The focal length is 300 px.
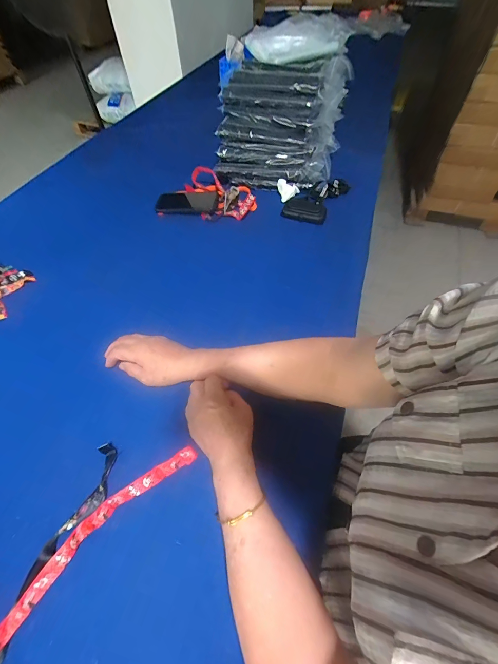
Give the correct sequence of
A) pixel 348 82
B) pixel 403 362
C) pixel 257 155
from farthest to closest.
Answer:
1. pixel 348 82
2. pixel 257 155
3. pixel 403 362

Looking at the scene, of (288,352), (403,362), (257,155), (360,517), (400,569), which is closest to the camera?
(400,569)

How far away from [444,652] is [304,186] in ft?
2.972

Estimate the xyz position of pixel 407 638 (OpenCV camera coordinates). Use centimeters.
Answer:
(9.5, 18.4, 17.8)

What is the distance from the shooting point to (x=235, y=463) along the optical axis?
1.183 feet

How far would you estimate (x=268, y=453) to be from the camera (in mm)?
441

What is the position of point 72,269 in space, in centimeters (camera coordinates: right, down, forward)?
(-45.7, -16.2, 76.2)

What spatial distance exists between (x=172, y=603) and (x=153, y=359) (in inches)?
12.02

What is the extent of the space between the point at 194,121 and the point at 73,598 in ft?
3.404

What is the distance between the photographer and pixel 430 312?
0.948ft

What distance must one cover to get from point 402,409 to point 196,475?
11.35 inches

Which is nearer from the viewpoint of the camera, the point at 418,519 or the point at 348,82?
the point at 418,519

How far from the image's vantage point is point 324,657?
0.860 ft

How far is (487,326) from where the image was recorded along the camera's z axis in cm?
23.3

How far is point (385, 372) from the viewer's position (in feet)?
1.081

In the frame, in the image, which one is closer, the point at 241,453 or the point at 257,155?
the point at 241,453

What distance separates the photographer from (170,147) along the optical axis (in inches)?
33.71

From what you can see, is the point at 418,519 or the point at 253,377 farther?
the point at 253,377

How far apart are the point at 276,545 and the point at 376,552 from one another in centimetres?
12.1

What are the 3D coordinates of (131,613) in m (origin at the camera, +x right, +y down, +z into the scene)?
(-0.131, 0.314, 0.328)

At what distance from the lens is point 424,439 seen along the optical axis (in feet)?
0.788

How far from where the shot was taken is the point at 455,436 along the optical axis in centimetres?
22.5

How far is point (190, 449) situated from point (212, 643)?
203 mm
